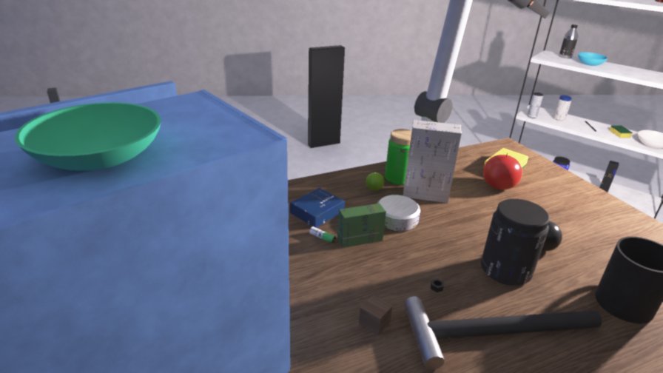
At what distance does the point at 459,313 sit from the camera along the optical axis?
2.324 ft

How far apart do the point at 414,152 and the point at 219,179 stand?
59.6 cm

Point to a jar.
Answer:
[397, 156]

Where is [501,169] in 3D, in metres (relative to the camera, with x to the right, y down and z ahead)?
(0.365, -0.037, 0.990)

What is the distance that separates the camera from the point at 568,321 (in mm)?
673

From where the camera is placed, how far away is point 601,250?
85.7 centimetres

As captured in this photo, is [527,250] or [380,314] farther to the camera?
[527,250]

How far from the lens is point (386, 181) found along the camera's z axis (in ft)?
3.44

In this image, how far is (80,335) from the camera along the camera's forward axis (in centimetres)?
37.8

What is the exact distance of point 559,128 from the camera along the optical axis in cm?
245.8

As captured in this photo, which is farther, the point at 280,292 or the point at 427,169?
the point at 427,169

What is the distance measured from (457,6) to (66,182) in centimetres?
81.2

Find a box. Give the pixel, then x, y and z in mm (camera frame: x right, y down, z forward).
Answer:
(317, 207), at (-28, 41, 898)

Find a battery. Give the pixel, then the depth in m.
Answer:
(322, 234), 0.847 m

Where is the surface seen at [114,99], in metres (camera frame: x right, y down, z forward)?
(-0.259, -0.104, 0.549)

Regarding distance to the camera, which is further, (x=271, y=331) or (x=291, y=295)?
(x=291, y=295)

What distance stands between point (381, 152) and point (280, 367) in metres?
2.35

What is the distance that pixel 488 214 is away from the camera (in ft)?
3.11

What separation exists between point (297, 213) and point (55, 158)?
588 mm

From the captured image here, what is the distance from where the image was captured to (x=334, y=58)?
8.710ft
